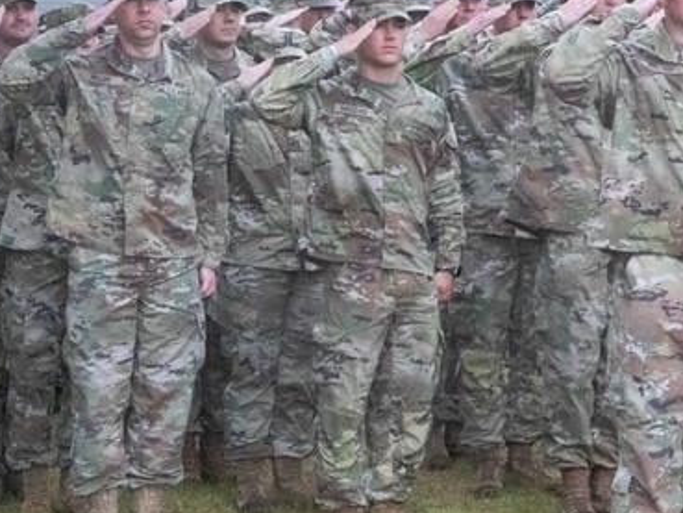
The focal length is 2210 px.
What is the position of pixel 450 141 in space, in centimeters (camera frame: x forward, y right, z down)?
(933, 46, -48)

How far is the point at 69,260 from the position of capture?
9509 millimetres

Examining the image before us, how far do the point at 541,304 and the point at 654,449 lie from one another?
6.77ft

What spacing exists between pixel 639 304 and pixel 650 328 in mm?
98

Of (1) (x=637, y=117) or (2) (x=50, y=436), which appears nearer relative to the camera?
(1) (x=637, y=117)

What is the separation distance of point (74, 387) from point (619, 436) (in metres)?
2.25

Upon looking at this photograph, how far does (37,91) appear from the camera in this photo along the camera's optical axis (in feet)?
30.5

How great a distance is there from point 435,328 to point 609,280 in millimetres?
919

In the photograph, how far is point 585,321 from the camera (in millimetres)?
9885

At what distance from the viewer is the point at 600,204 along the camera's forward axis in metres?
8.40

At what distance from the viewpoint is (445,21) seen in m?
10.6

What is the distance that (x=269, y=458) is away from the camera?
10.1 metres

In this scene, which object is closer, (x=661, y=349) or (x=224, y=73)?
(x=661, y=349)

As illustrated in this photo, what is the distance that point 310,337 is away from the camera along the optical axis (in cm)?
997

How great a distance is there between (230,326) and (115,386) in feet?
4.99

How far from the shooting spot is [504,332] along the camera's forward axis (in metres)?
10.6

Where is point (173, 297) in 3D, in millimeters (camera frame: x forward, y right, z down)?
(9138, -696, 169)

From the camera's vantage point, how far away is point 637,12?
8.64 metres

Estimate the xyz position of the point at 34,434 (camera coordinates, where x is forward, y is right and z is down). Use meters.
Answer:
(9.78, -1.36, 0.79)

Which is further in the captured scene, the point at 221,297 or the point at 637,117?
the point at 221,297

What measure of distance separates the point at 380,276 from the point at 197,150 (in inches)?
37.7
